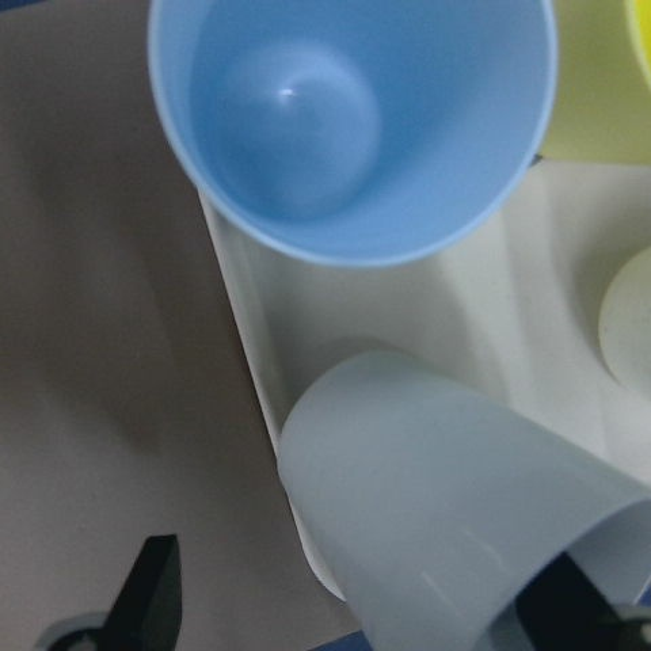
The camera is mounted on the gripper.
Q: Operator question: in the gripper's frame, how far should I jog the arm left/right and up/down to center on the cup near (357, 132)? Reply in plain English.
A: Aligning the claw with the cup near (357, 132) in the tool frame takes 6 mm to the right and 113 mm up.
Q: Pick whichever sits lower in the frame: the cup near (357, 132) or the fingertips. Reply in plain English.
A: In the frame, the fingertips appear lower than the cup near (357, 132).
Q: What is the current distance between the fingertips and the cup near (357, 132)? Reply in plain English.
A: Right now, the cup near (357, 132) is 122 mm from the gripper tips.
